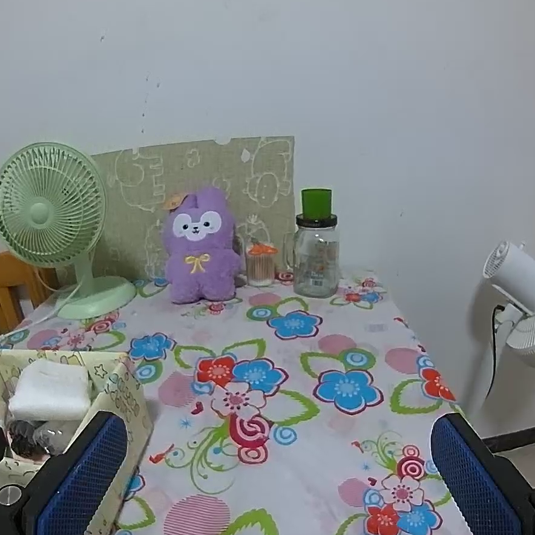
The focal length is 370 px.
Operator: If only a small saucer is free to put one down on, which would fit on it more easily, the purple plush toy or the white towel near (54, 391)?
Robot: The white towel.
Operator: In standard image coordinates, is the x value of the green desk fan greater than half the image width?
Robot: No.
Operator: The left gripper takes the white towel near (54, 391) and the right gripper takes the purple plush toy, both held across their width. Which gripper is closed further, right arm or left arm?
Robot: Left arm.
Operator: If the photo were mistakenly rotated 180 degrees and then flipped top-to-bottom, which side of centre would the green desk fan be on, left or right?
Robot: Right.
